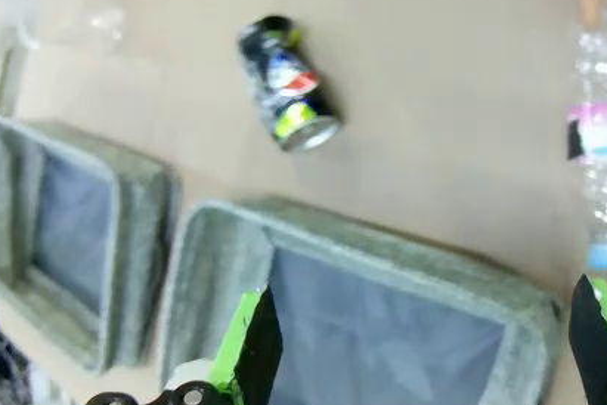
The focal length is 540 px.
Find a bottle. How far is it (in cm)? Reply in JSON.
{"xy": [604, 135], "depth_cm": 31.3}
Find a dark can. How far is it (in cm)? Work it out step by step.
Pixel: (285, 80)
Opposite edges: (256, 21), (316, 147)
Apparent size = √((316 - 256)² + (147 - 21)²) = 140 px
Real size ≈ 11.5 cm
Distance = focal length × real size / apparent size = 540 × 11.5 / 140 = 44.4 cm
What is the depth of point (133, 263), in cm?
46.8
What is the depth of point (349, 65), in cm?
44.7
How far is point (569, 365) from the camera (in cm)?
35.5
